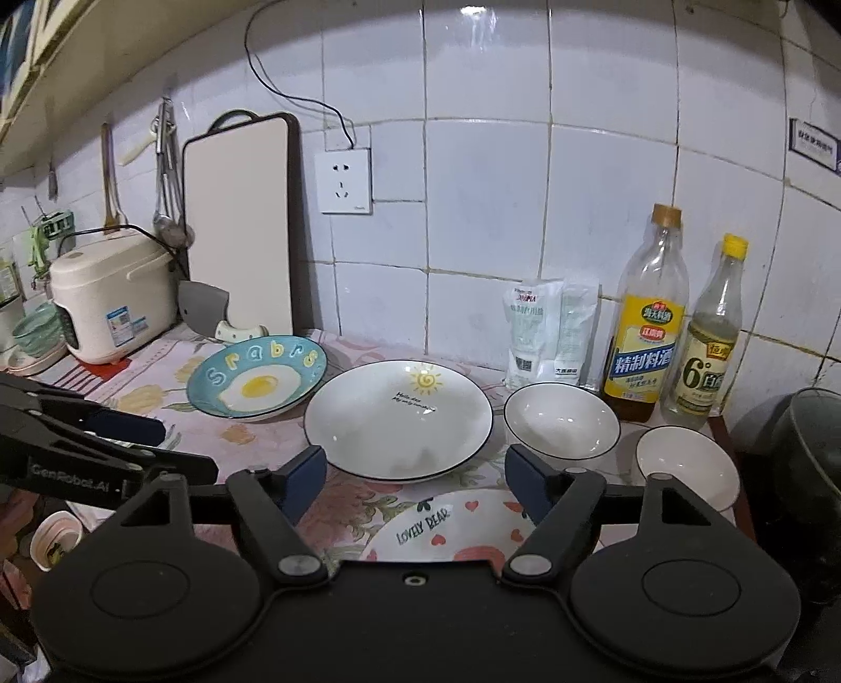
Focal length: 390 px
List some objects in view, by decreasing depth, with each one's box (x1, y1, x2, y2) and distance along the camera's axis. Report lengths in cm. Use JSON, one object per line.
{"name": "cleaver knife", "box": [178, 281, 267, 344], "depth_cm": 64.5}
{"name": "metal ladle", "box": [165, 120, 189, 246], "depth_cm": 60.7}
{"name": "white cutting board", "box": [183, 116, 292, 335], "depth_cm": 54.3}
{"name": "white rice cooker", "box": [50, 231, 176, 364], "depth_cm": 53.0}
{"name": "blue plate", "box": [187, 336, 327, 421], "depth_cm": 52.1}
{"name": "white plastic pouch", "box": [504, 281, 563, 389], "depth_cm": 45.2}
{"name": "white plate", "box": [304, 360, 493, 482], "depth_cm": 44.8}
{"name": "white plastic pouch", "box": [553, 282, 599, 385], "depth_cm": 43.5}
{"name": "white bowl", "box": [504, 382, 620, 460], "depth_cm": 39.9}
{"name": "cooking wine bottle", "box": [661, 234, 748, 429], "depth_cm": 37.7}
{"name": "cooking wine bottle", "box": [601, 204, 689, 422], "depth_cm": 37.5}
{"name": "white bowl", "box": [636, 426, 740, 512], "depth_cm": 32.3}
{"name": "white plate", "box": [361, 489, 534, 574], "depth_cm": 30.8}

